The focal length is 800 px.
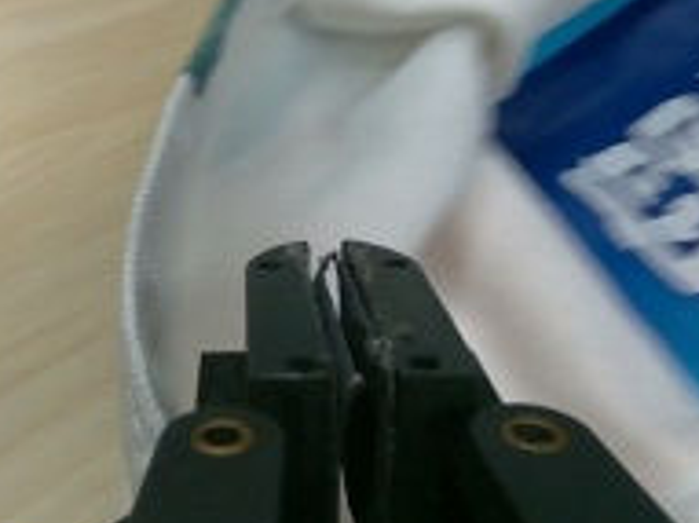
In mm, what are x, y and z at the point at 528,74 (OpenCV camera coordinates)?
(39, -42, 182)

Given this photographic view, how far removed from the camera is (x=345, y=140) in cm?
13.2

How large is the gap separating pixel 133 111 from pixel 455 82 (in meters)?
0.15

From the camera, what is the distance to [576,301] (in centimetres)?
14.5

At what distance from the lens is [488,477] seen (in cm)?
6.4

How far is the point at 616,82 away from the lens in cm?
18.0

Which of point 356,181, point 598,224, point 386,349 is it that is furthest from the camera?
point 598,224

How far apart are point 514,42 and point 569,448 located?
0.09 metres

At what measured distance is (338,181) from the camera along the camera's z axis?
0.12 metres

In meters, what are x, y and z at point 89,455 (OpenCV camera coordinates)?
(-0.065, 0.049, 0.194)

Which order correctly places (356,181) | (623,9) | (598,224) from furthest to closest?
(623,9), (598,224), (356,181)

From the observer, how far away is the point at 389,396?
7.6cm

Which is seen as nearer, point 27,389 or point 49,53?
point 27,389

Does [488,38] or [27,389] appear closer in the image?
[488,38]

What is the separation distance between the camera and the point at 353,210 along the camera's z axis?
117 mm

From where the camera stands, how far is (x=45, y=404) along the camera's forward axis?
200 millimetres

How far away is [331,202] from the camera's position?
11.7cm

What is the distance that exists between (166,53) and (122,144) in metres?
0.04

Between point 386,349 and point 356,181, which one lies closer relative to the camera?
point 386,349

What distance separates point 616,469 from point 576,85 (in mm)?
130

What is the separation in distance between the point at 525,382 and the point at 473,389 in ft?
0.16

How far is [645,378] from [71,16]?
230 millimetres

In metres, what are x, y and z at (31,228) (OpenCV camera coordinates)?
(-0.095, -0.010, 0.227)
